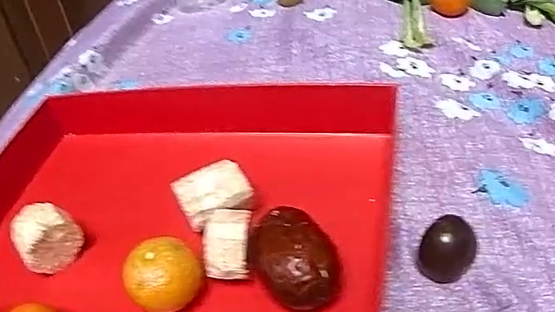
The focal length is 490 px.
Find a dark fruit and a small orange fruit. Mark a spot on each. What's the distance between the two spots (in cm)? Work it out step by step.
Dark fruit: pixel (447, 251), depth ≈ 19.3 cm
Small orange fruit: pixel (163, 276), depth ≈ 19.0 cm
Gap in the image plane ≈ 11.5 cm
Depth gap = 19.3 − 19.0 = 0.3 cm
Total distance = √(gap in the image plane² + depth gap²) = √(11.5² + 0.3²) = 11.5 cm
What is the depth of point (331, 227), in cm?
23.0
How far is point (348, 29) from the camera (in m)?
0.373
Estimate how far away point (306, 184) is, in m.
0.253
